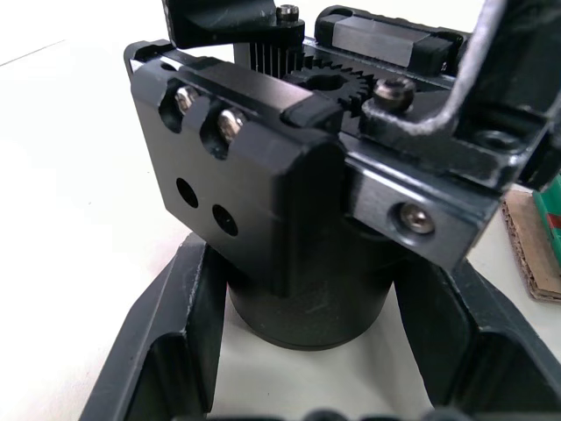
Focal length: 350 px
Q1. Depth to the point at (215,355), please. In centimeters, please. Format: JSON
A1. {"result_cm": 7.3}

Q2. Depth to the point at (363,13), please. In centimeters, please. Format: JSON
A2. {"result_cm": 7.6}

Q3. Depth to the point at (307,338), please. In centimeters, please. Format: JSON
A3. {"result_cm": 8.2}

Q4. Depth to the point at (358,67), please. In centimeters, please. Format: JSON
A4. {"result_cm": 6.7}

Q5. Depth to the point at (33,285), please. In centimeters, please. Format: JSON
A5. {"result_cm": 10.1}

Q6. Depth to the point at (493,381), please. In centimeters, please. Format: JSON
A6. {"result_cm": 6.0}

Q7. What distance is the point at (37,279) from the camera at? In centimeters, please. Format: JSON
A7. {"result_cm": 10.2}

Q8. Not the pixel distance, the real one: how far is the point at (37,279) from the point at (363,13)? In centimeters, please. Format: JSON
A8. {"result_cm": 11.5}

